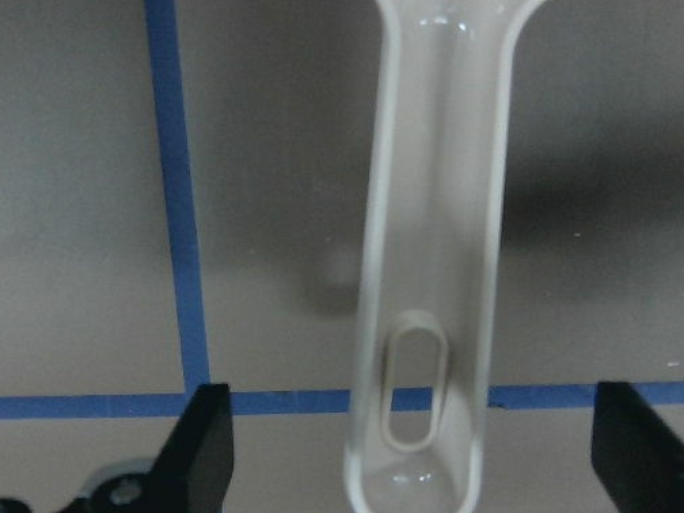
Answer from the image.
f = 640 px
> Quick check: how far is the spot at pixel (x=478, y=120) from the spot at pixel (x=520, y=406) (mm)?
Roughly 131 mm
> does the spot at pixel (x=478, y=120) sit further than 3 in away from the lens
Yes
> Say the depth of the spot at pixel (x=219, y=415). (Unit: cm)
Roughly 13.3 cm
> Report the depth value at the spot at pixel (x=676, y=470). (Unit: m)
Roughly 0.108 m
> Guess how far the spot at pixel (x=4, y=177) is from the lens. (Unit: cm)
Roughly 22.3 cm
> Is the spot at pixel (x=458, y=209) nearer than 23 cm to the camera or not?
Yes
